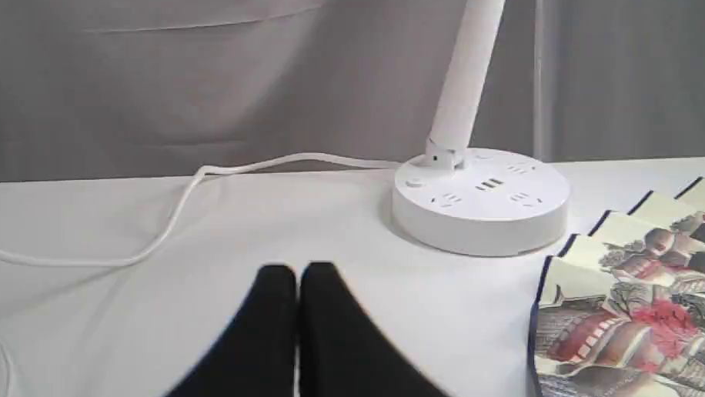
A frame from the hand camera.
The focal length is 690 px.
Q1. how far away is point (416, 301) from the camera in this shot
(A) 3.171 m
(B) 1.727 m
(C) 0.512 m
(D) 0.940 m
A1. (C)

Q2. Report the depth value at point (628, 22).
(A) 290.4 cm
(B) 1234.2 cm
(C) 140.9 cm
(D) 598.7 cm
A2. (C)

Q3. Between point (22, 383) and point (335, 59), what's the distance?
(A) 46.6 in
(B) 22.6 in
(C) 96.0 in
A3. (A)

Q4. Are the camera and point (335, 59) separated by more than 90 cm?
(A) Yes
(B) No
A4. (A)

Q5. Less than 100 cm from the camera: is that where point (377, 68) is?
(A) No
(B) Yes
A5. (A)

